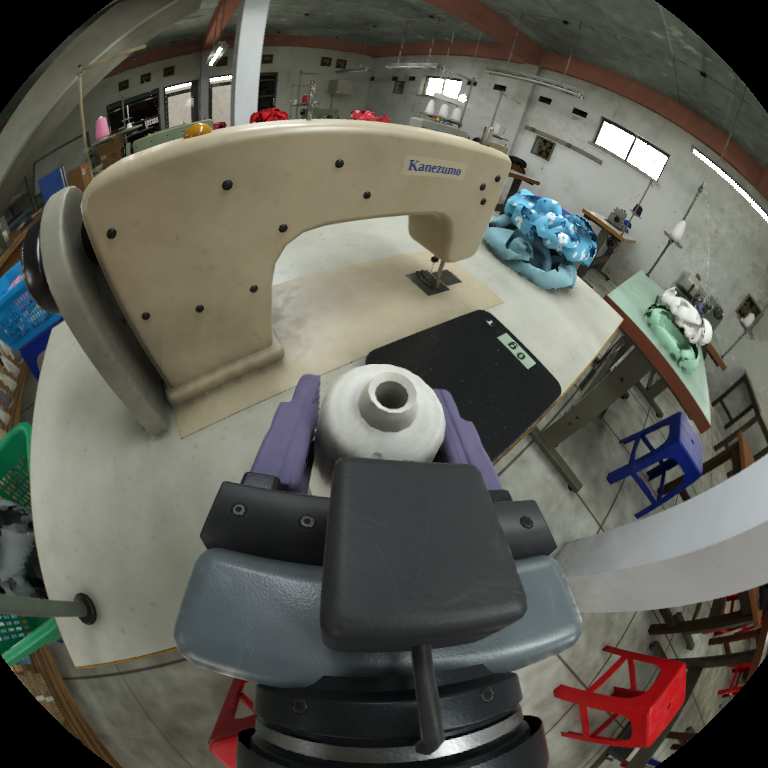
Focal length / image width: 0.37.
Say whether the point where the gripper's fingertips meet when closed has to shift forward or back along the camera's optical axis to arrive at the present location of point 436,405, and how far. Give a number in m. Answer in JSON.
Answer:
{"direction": "back", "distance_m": 0.048}

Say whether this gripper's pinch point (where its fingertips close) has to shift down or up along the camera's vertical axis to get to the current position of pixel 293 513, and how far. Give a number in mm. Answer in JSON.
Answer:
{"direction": "down", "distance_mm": 21}

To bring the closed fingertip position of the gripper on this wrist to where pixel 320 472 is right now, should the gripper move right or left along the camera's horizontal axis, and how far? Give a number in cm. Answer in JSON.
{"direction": "left", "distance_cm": 2.3}

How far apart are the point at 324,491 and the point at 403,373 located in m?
0.07

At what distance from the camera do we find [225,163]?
121mm

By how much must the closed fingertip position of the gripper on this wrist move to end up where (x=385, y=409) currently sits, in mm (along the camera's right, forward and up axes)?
(6, -65, 2)

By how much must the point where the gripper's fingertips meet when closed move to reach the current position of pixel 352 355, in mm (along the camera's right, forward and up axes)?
(-30, 161, 43)

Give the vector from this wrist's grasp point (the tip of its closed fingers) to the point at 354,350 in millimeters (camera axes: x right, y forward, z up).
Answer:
(-28, 166, 49)

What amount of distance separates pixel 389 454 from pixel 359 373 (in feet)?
0.12

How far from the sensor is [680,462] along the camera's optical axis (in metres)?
0.76

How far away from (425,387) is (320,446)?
0.160ft

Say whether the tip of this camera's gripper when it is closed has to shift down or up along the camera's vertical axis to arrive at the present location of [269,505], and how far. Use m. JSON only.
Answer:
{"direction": "down", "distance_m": 0.020}

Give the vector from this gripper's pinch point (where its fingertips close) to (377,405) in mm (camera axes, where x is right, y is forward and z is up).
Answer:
(3, -65, 4)

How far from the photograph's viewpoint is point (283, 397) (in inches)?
10.80

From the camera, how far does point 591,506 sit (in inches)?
40.56

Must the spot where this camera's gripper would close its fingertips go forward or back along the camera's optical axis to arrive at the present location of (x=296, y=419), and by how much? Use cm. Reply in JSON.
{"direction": "back", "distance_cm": 4.8}

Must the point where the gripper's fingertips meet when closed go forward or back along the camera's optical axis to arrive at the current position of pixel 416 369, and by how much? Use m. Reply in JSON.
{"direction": "forward", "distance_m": 0.143}

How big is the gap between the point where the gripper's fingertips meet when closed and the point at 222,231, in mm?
162

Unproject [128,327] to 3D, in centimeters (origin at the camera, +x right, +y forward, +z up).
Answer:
(-24.2, 18.7, 5.3)

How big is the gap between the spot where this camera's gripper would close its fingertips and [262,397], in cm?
16.1
